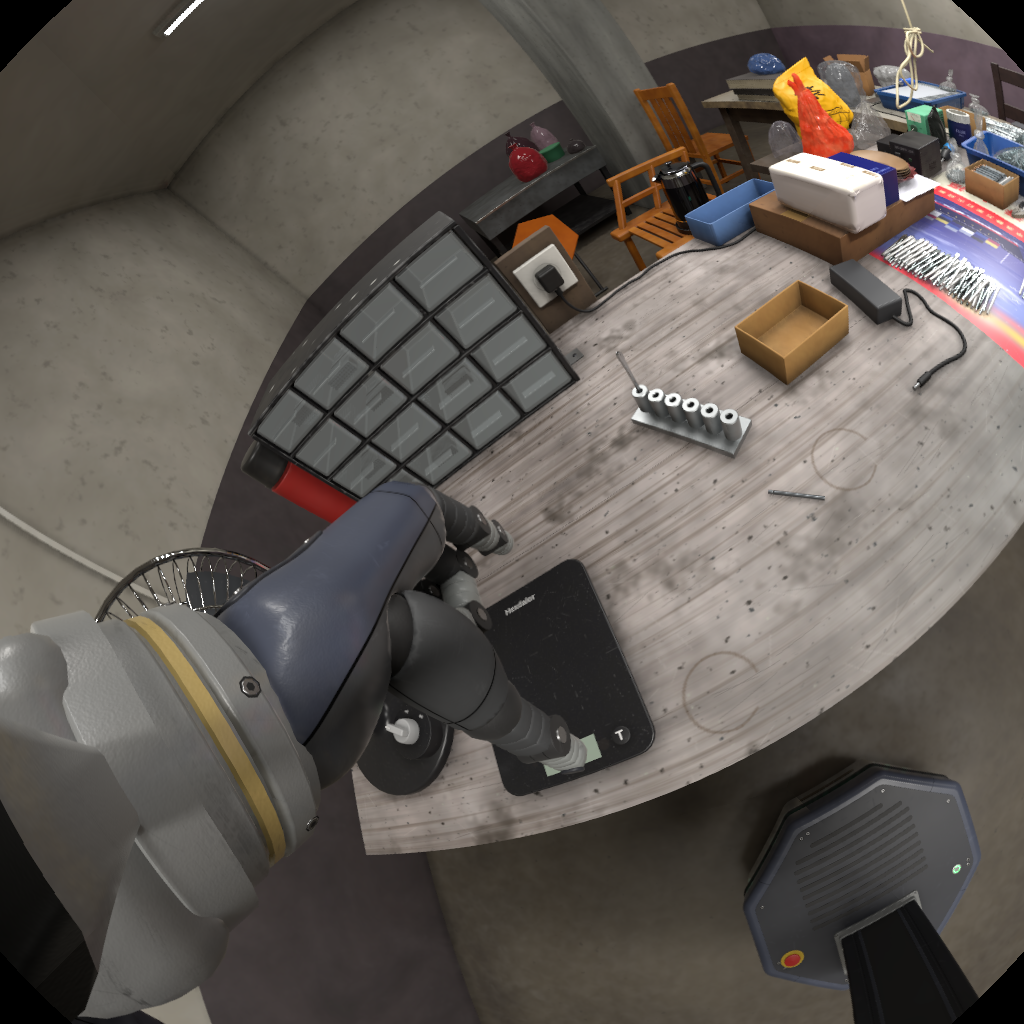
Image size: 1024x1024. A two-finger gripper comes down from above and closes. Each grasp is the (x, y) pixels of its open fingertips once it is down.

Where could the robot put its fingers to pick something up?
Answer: [[685, 447], [731, 407]]

